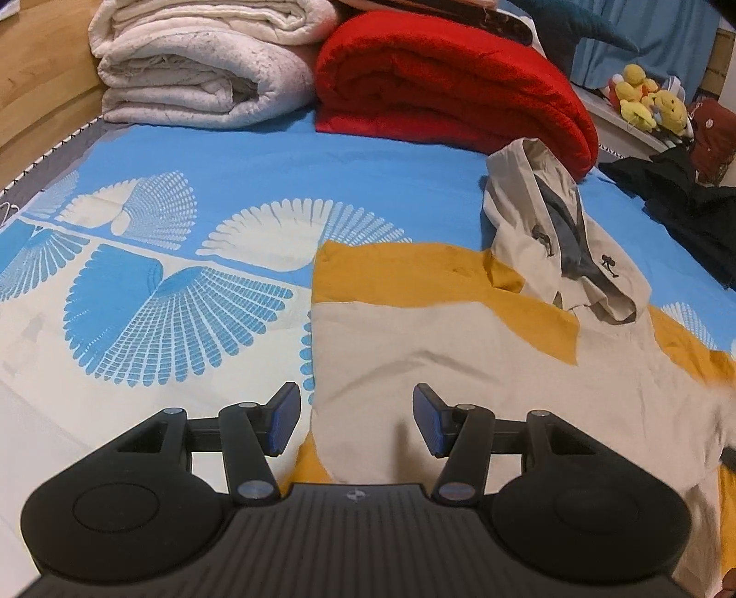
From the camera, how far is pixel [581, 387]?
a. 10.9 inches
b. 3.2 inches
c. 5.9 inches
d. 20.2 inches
a. 10.9 inches
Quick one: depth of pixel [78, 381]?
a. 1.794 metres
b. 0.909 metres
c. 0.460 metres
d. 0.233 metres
d. 0.233 metres
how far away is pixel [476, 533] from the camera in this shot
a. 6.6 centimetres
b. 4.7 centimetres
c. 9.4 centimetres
b. 4.7 centimetres
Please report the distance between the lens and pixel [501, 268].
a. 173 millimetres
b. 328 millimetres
b. 328 millimetres
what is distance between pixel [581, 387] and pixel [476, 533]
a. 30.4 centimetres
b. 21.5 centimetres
a. 30.4 centimetres
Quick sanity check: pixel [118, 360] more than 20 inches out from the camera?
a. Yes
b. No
b. No
